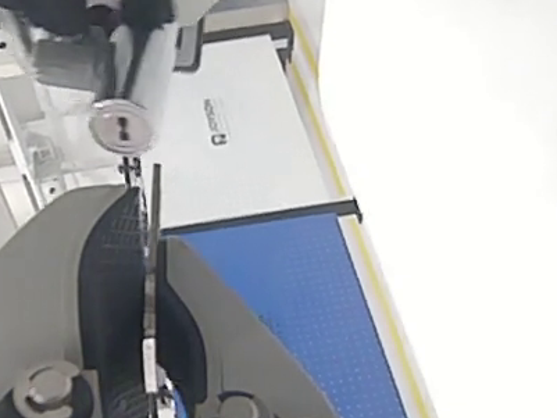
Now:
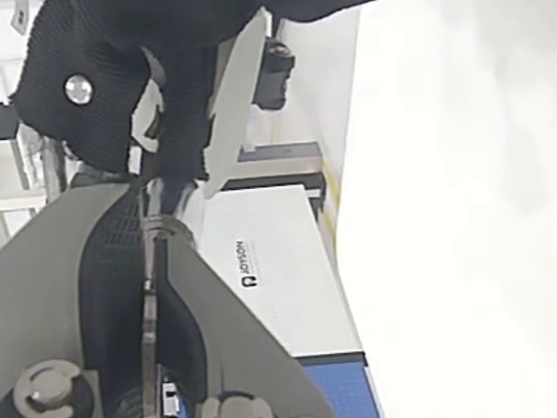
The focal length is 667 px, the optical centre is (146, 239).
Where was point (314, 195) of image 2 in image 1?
[281, 45]
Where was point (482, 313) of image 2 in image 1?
[496, 124]
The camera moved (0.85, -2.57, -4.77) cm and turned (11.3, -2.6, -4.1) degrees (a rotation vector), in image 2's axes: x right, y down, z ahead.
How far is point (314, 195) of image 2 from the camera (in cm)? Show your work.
Match in image 1: (281, 45)
Lens distortion: small
Without the rotation = (281, 45) rotated by (-11.3, 2.6, 4.1) degrees = (316, 191)
Disparity in y = 191 - 195 = -4 px, too small to triangulate
Depth ~ 383.2 cm
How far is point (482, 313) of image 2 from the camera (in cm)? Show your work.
Match in image 1: (496, 124)
Lens distortion: small
Without the rotation = (496, 124) rotated by (-11.3, 2.6, 4.1) degrees = (534, 282)
Disparity in x = 534 - 482 = 52 px
Pixels from centre = 534 - 146 = 388 px
Depth = (focal length * move right - pixels from centre * move ahead) / disparity = (667 * 0.85 - 388 * (-4.77)) / 52 = (566.95 - (-1850.76)) / 52 = 2417.71 / 52 = 46.5 cm
